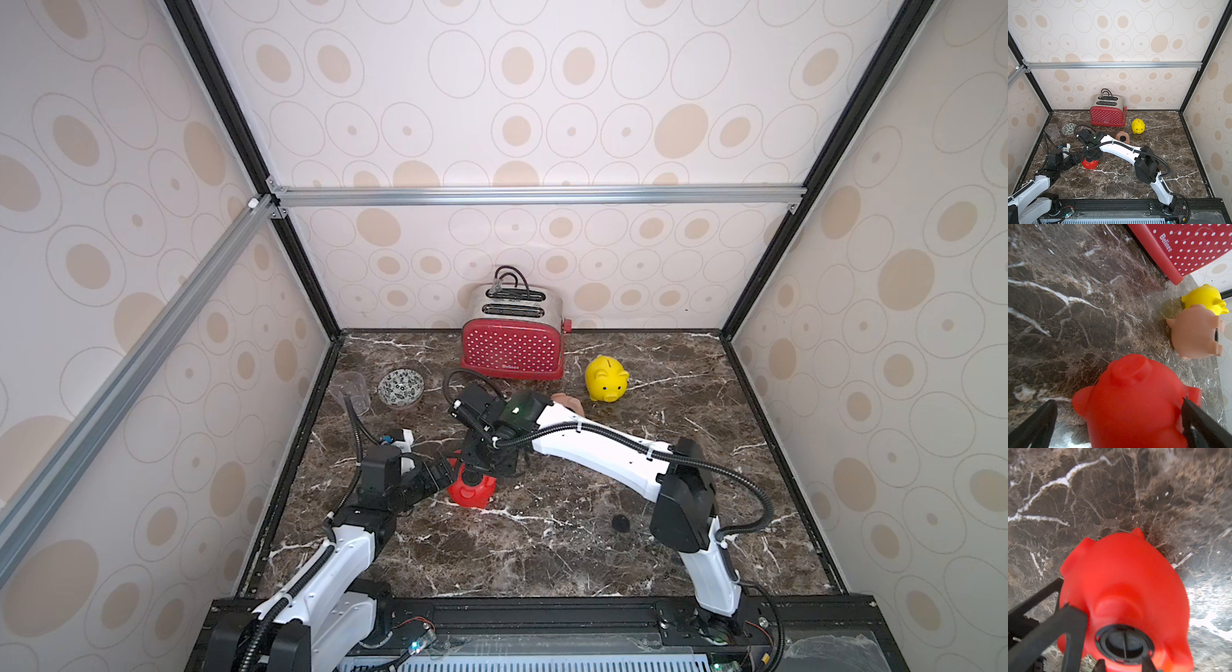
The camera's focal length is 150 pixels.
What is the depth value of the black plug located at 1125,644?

About 10.2cm

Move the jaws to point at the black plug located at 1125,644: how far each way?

Right by 0.0cm; up by 0.6cm

